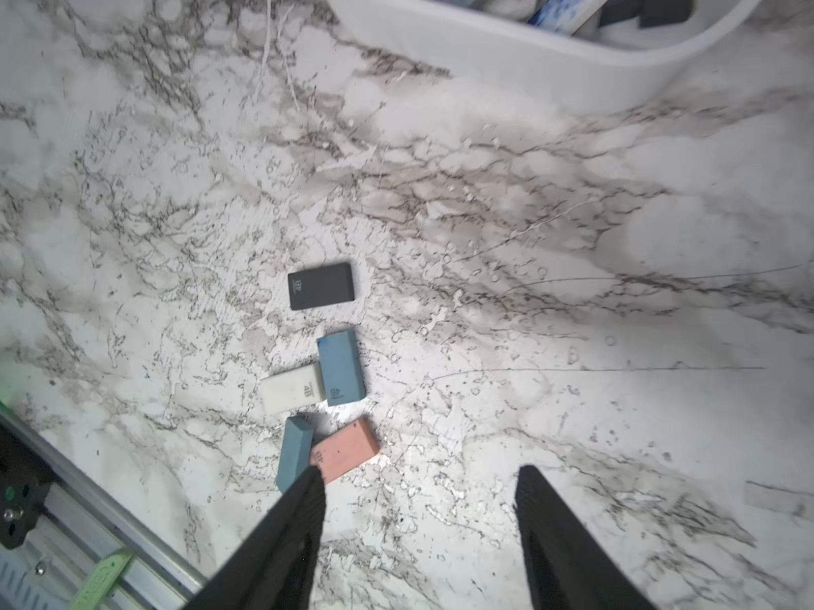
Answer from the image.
Based on the image, should the gripper go left or right to retreat from the blue eraser seen at (338, 346)? Right
Is the black eraser seen at (321, 286) right of the claw? No
Moving left or right — which one takes the gripper toward the white eraser seen at (294, 388)? Left
Ignoring left and right, is the white eraser seen at (294, 388) up or down from the black eraser seen at (321, 286) in the picture? Down
